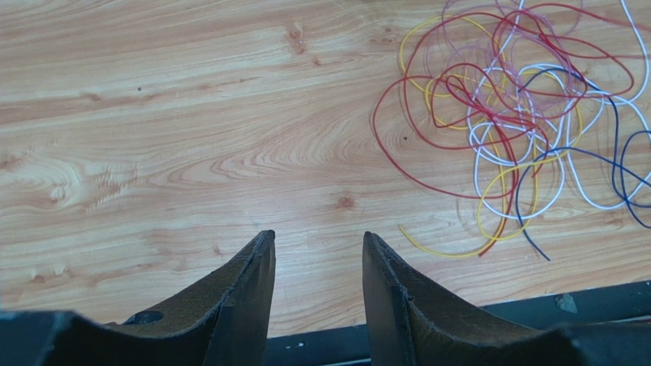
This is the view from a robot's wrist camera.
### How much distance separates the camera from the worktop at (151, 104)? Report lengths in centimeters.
39.8

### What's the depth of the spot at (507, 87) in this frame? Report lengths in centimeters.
39.8

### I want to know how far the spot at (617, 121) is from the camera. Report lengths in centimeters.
37.7

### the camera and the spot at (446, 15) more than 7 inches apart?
Yes.

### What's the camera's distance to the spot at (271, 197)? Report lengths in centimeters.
38.9

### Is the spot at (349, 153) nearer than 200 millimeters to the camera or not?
No.

